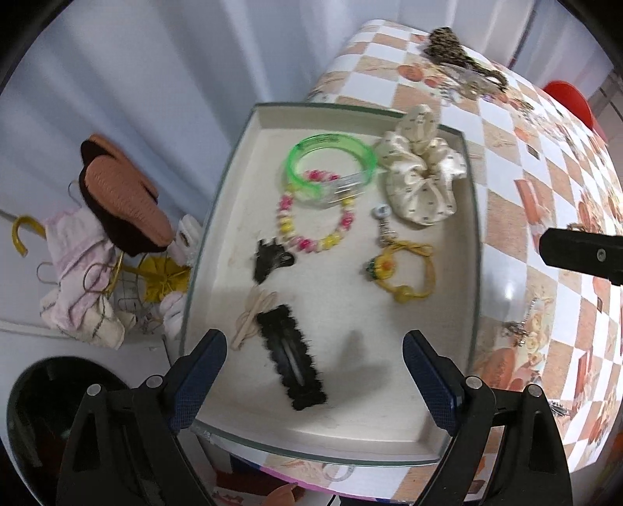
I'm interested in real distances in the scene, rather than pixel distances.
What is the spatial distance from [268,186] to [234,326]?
0.127 m

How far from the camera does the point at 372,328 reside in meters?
0.174

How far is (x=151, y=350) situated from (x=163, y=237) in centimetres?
48.5

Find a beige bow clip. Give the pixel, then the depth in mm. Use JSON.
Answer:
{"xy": [253, 315], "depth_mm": 182}

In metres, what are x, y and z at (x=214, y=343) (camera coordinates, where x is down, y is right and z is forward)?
(0.034, -0.043, 0.094)

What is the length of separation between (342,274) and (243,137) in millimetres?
152

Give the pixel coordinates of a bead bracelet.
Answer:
(312,234)

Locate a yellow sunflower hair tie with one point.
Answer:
(401, 269)

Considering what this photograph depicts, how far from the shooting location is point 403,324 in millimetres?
173

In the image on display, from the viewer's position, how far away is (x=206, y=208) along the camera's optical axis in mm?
612

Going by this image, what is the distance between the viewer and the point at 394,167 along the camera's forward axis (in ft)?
0.586

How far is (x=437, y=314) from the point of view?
0.566 ft

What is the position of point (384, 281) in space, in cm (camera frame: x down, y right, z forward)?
(1.2, 5.4, 17.8)

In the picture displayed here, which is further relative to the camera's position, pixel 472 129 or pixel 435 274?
pixel 472 129

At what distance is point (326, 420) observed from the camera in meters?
0.161

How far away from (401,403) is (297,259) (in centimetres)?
14.4

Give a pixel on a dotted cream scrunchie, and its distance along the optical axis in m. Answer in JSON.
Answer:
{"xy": [421, 183], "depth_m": 0.174}

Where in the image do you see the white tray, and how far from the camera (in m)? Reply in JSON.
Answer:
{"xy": [234, 164], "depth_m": 0.189}

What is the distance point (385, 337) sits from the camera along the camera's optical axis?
17.2 cm

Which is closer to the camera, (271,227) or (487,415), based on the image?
(487,415)

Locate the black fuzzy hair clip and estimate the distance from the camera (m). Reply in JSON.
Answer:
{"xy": [290, 362], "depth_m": 0.169}

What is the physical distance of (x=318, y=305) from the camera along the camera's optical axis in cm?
18.0

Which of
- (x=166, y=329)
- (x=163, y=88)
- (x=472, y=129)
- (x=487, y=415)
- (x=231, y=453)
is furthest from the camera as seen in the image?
(x=166, y=329)
